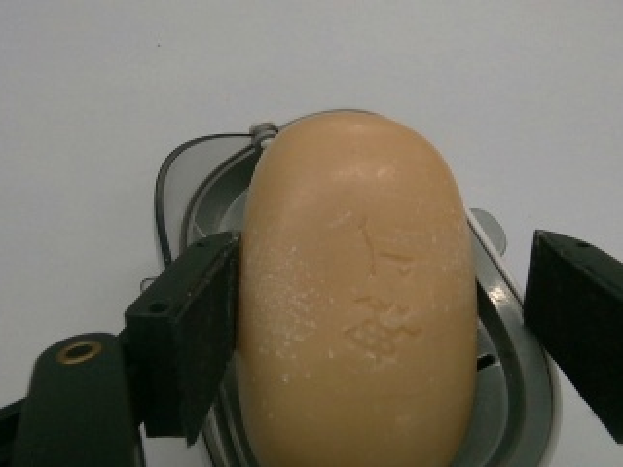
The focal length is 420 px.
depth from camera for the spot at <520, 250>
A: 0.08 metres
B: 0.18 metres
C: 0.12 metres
B
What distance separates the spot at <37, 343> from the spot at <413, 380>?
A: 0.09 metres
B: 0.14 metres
B
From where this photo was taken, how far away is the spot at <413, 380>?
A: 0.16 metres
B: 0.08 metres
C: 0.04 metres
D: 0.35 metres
B
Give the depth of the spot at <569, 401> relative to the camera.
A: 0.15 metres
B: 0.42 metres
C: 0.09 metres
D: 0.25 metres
A
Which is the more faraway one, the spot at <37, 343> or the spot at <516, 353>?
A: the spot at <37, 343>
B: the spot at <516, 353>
A
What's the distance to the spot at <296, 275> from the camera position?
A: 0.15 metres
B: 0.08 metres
B
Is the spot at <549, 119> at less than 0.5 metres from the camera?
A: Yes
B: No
A
